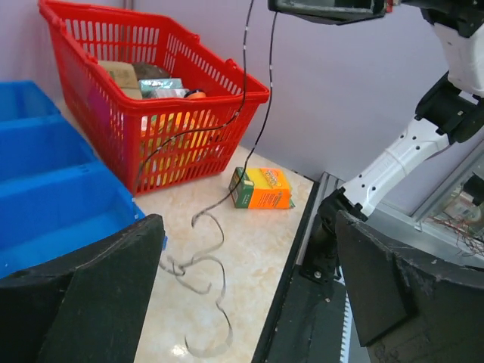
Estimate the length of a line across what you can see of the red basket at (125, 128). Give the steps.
True size ≈ 45.7 cm
Opposite edges: (50, 32), (228, 159)
Size in pixels = √((228 - 50)² + (159 - 32)²) = 219 px
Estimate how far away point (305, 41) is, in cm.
73.2
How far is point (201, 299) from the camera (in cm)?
48.7
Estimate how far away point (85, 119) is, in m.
0.64
